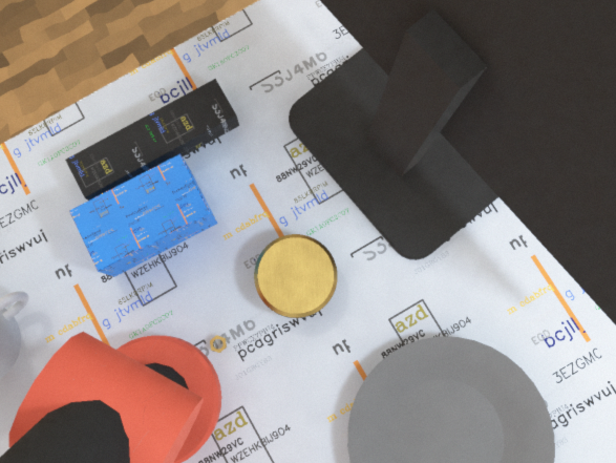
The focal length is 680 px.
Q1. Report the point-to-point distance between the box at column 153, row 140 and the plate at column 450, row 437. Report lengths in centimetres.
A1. 42.9 centimetres

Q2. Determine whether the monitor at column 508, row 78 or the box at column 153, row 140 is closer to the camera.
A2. the monitor

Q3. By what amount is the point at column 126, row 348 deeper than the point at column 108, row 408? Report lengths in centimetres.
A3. 20.8 centimetres

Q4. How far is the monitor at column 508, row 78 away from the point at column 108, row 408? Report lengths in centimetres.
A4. 35.4 centimetres

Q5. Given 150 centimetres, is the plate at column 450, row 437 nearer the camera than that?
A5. yes

